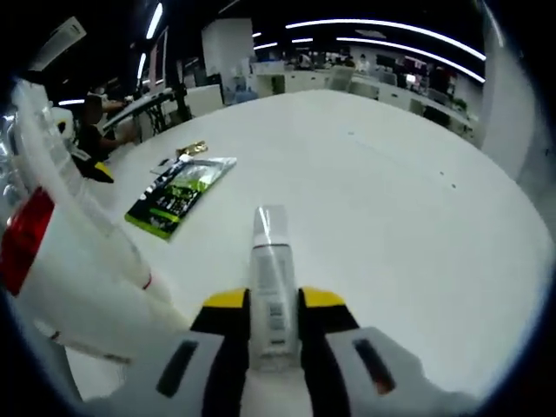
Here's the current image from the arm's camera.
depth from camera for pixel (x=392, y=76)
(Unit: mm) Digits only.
2216
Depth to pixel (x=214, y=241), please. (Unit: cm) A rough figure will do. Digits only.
16
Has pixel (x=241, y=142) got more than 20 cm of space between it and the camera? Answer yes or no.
yes
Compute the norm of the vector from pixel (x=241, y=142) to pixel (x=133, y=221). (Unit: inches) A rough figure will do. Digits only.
9
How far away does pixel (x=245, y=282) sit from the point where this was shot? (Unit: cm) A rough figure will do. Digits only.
13
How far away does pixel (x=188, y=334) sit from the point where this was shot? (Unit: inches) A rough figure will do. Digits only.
2
